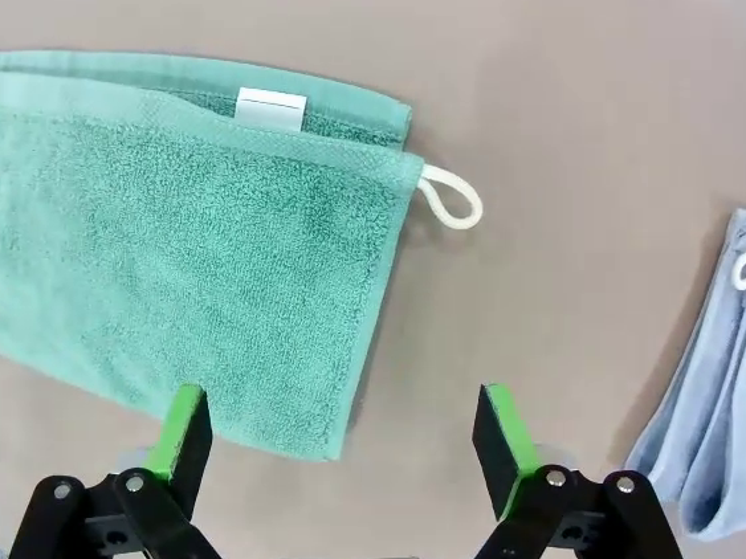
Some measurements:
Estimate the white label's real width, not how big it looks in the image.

The white label: about 0.6 in.

